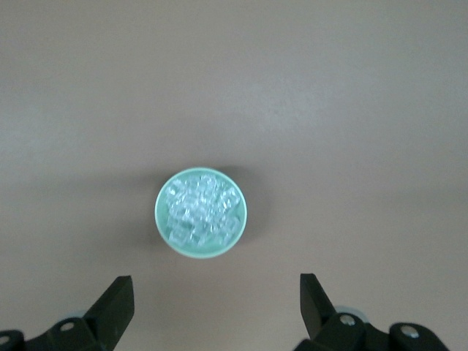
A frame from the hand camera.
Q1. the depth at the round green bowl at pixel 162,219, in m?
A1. 0.422 m

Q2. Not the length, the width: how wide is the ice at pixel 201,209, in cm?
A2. 9.9 cm

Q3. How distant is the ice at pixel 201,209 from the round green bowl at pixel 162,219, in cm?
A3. 5.9 cm

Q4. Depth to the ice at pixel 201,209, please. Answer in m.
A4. 0.425 m

